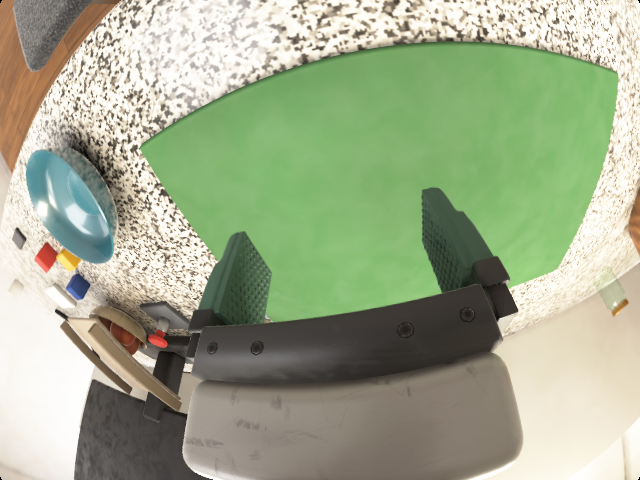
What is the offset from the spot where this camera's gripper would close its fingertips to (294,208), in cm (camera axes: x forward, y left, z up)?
(11.4, 3.6, 3.1)

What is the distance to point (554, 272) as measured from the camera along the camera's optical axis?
363mm

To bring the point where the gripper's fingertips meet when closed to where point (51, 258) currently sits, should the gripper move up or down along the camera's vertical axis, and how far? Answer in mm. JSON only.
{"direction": "down", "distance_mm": 44}

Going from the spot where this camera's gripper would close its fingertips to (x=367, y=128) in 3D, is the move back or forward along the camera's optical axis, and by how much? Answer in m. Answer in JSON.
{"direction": "forward", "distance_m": 0.056}

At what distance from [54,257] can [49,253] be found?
17 mm

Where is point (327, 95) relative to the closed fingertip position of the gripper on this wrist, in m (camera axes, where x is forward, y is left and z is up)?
(0.037, 0.004, 0.113)

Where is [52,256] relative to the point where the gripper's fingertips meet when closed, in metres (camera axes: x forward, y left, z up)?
(0.167, 0.619, -0.040)

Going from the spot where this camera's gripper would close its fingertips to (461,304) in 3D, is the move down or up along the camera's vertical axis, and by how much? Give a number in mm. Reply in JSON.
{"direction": "down", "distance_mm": 20}

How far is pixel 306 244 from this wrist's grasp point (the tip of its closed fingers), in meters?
0.152

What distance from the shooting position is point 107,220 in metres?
0.195

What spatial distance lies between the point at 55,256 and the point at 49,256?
17mm

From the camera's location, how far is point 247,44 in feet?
0.465

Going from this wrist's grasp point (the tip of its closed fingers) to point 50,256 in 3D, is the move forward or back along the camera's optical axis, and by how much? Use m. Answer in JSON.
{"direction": "forward", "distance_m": 0.162}

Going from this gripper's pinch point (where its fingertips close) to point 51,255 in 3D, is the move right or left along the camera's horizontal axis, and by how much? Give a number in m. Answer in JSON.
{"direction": "left", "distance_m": 0.620}

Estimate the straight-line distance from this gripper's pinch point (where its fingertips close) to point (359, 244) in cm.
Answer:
15.5

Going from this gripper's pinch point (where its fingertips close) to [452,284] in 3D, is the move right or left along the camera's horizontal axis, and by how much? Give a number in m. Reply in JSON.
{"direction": "right", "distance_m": 0.045}

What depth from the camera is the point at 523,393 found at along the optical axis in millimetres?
408

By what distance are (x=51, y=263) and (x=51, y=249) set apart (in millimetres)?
33

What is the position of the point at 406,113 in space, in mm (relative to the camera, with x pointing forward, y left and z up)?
(175, -73, 107)

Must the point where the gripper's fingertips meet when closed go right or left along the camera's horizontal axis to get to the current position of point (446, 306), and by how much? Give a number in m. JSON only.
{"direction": "right", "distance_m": 0.025}
